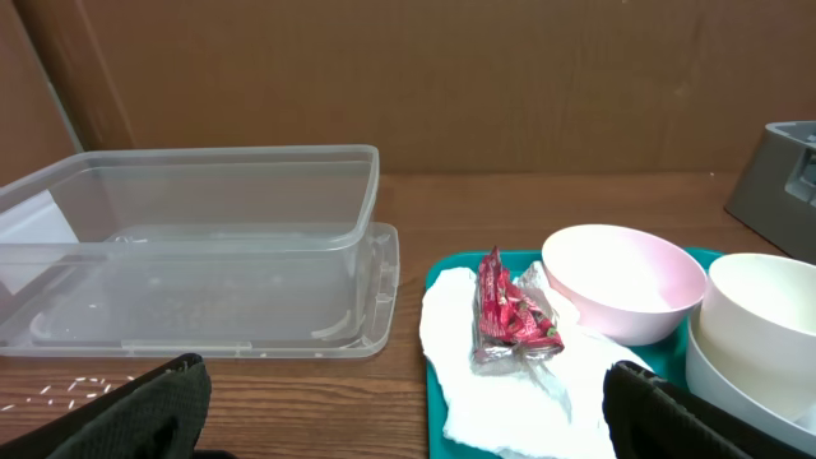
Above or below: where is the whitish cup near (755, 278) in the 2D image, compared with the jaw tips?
above
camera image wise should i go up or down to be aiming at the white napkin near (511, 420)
down
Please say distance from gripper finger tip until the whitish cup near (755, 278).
10.9 inches
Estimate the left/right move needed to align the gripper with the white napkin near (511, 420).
2.5 inches right
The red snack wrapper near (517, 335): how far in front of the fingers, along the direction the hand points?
6.3 inches
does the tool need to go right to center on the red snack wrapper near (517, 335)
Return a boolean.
true
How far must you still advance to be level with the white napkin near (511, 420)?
4.1 inches
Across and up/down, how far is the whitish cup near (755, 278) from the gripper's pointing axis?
8.7 inches right and 2.7 inches down
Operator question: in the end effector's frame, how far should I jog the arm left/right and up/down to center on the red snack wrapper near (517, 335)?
3.0 inches right and 4.9 inches down
